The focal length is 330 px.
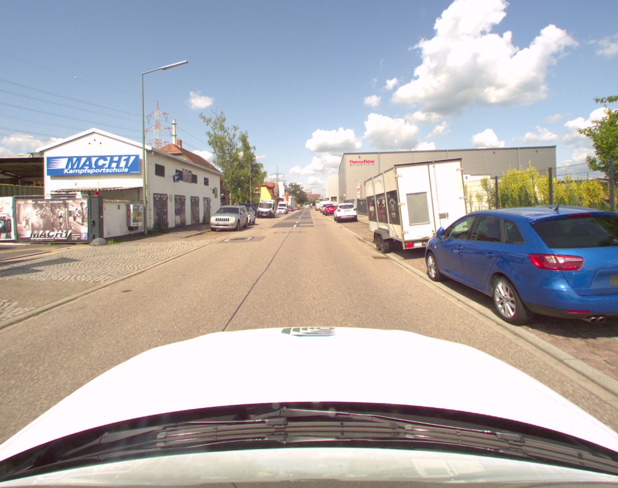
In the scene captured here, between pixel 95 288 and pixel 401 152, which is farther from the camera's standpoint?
pixel 401 152

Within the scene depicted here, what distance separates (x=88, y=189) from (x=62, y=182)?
2493 mm

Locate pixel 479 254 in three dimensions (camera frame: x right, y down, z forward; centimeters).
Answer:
(248, 14, 484)

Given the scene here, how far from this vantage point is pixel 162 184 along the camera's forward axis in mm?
18838

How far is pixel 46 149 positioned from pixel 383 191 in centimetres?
1788

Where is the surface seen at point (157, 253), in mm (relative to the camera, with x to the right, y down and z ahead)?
(-5439, 309, 11722)

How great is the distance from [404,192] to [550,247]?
5.63 metres

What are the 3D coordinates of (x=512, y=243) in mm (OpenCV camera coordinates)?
(2600, -17, 4245)

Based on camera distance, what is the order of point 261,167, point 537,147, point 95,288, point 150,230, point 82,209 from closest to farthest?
1. point 95,288
2. point 82,209
3. point 150,230
4. point 261,167
5. point 537,147

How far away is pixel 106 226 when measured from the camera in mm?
13805

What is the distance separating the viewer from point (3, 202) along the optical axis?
43.8 feet

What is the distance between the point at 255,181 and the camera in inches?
2008

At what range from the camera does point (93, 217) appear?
517 inches

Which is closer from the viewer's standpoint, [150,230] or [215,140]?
[150,230]

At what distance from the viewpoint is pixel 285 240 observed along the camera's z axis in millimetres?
14688

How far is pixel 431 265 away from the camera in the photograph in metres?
6.94

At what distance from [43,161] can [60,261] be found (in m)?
10.8

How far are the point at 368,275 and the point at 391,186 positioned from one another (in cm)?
339

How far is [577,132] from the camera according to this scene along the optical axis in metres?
9.90

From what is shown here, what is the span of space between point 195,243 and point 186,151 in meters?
35.2

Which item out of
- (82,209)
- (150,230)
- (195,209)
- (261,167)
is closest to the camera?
(82,209)

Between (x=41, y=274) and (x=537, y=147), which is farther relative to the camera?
(x=537, y=147)

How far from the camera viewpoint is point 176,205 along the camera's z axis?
2099cm
